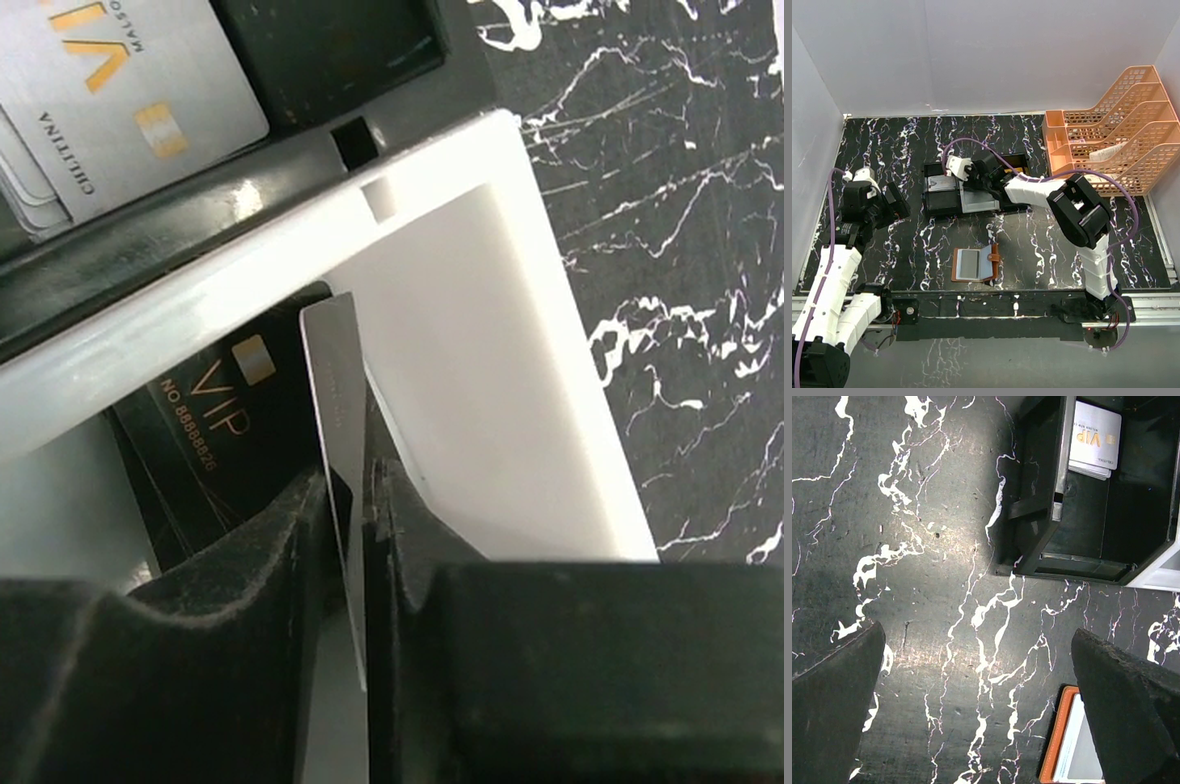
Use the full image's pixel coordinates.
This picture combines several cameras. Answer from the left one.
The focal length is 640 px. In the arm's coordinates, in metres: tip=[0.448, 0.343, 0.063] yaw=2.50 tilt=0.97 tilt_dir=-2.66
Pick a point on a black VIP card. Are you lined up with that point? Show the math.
Black VIP card: pixel (207, 406)
Going straight down, the gripper lands at: (347, 470)
Error right in the image ~ -0.024 m
Error up in the image ~ 0.014 m
Image right, in the arm's axes = (cos(yaw), sin(yaw)) = (cos(2.50), sin(2.50)) = (-0.801, 0.598)
Image up, in the arm's axes = (-sin(yaw), cos(yaw)) = (-0.598, -0.801)
Move = error right * image right + error up * image up = -0.024 * (-0.801, 0.598) + 0.014 * (-0.598, -0.801) = (0.011, -0.026) m
Goal = tip + move = (0.448, 0.343) + (0.011, -0.026) = (0.459, 0.317) m
Distance to move = sqrt(0.011**2 + (-0.026)**2) = 0.028 m
Lined up (within 0.02 m)? 0.028 >= 0.02, so no
